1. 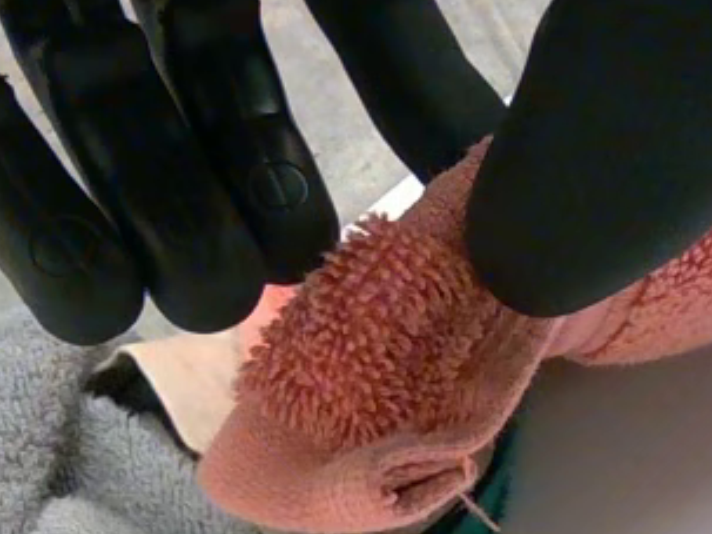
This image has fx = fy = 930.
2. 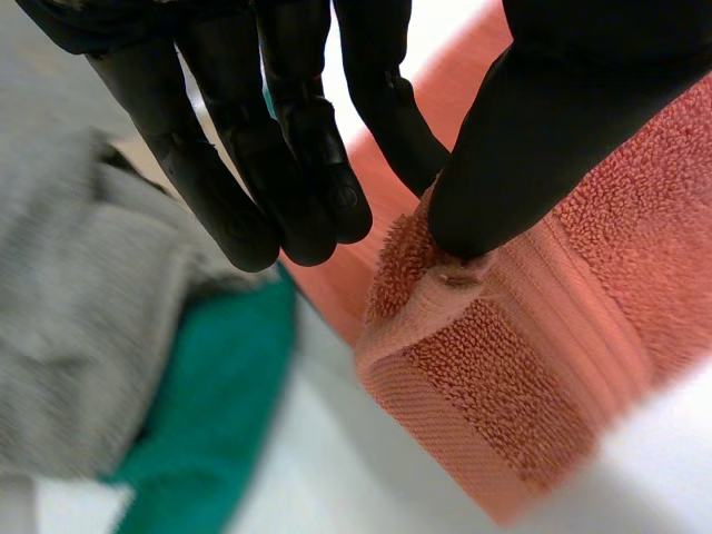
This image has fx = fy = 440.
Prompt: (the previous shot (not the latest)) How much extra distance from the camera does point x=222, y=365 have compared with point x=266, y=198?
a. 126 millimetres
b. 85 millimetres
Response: a. 126 millimetres

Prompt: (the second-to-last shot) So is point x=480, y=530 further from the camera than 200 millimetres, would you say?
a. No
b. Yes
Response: b. Yes

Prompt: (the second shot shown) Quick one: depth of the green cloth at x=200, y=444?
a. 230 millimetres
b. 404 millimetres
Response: a. 230 millimetres

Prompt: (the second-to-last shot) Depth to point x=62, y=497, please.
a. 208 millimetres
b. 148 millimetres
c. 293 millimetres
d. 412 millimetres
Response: a. 208 millimetres

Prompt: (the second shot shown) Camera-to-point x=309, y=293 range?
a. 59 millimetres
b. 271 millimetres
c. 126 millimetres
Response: b. 271 millimetres

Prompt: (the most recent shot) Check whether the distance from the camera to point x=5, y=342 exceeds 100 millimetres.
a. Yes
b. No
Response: a. Yes

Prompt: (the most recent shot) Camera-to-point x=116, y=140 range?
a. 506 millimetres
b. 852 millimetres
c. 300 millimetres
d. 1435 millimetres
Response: c. 300 millimetres

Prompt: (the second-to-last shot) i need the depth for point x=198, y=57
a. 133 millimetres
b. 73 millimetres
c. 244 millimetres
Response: a. 133 millimetres

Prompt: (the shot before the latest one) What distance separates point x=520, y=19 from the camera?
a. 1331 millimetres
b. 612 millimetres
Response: b. 612 millimetres

